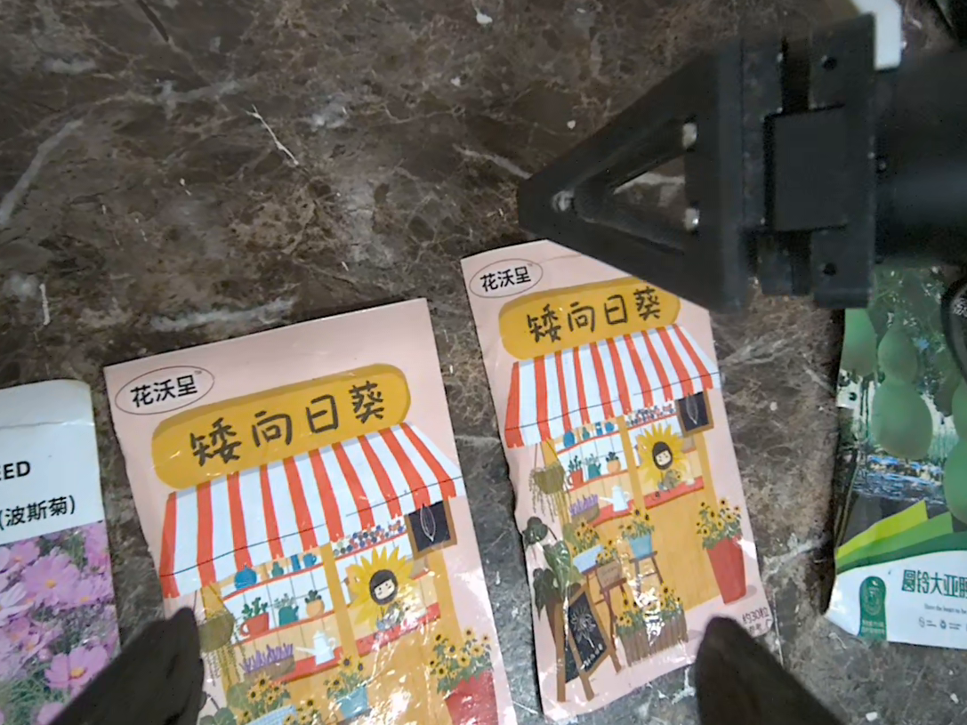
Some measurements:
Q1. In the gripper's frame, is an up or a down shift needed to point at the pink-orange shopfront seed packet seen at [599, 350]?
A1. down

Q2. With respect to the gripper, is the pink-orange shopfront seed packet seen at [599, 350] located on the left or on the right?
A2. right

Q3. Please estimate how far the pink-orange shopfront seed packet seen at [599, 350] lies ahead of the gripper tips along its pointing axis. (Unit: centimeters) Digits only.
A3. 15.5

